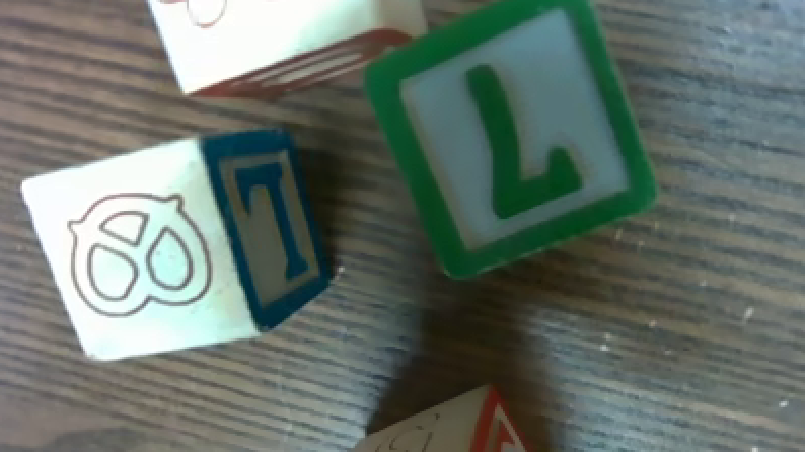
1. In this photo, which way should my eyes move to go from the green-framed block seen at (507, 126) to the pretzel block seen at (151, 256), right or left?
left
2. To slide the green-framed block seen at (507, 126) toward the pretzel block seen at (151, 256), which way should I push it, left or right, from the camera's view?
left
